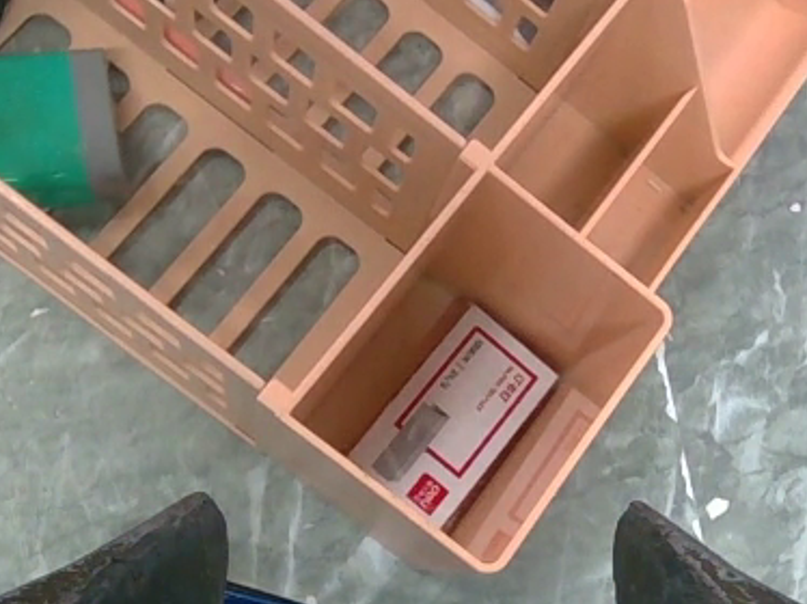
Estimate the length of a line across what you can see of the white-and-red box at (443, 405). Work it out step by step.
True size ≈ 3.7 cm
Edge pixels: (410, 379), (501, 451)
Apparent size = √((501 − 410)² + (451 − 379)²) = 116 px
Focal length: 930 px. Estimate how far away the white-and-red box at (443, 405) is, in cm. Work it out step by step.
Distance = focal length × true size ÷ apparent size = 930 × 3.7 ÷ 116 = 29.7 cm
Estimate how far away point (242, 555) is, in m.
0.292
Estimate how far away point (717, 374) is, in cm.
33.8
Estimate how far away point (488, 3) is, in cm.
32.1
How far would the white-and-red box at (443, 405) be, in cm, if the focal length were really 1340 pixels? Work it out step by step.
Distance = focal length × true size ÷ apparent size = 1340 × 3.7 ÷ 116 = 42.7 cm
